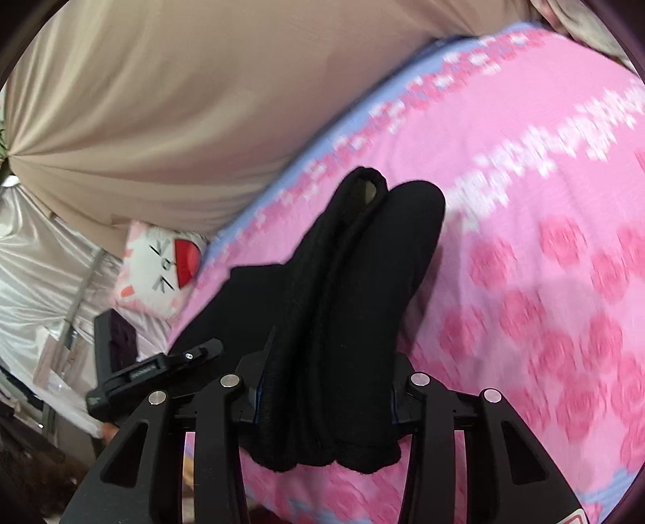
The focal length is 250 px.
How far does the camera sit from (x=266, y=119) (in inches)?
16.20

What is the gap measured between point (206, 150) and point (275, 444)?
558mm

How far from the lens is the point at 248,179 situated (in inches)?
23.71

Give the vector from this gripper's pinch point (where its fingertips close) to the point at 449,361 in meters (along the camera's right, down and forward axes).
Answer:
(0.074, 0.018, 0.001)

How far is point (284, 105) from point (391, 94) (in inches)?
7.98

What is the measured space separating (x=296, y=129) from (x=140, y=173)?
0.43m

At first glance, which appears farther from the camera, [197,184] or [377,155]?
[197,184]

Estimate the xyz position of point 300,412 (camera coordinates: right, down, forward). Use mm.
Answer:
(-9, 52, 82)

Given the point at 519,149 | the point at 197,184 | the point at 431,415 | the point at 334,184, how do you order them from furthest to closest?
the point at 197,184, the point at 334,184, the point at 519,149, the point at 431,415

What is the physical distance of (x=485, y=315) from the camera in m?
0.13

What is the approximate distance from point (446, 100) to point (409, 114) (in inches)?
2.53

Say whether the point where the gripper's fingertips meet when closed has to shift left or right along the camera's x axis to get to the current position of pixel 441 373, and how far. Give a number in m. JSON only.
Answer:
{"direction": "right", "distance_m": 0.070}

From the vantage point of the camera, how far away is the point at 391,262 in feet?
0.38

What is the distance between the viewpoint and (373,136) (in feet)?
1.15

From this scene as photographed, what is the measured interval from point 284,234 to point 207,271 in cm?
47.4

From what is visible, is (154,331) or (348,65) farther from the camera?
(154,331)

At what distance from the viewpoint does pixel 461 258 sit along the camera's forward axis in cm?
15.7

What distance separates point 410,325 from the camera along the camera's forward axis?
165 millimetres

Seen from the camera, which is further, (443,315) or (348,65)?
(348,65)

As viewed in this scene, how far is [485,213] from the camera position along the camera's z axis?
0.15 m

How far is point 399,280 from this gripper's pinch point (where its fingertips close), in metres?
0.05

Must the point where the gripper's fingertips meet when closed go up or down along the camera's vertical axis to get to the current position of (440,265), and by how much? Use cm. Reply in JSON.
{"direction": "up", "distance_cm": 4.1}

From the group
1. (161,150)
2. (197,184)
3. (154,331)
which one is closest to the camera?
(161,150)

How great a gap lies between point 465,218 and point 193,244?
0.89 m

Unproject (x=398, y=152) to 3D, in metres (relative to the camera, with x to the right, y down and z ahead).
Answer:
(0.092, -0.149, 0.280)

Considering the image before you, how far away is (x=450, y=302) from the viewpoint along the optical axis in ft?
0.49

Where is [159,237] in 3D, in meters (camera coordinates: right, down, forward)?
(-0.608, -0.127, 0.766)
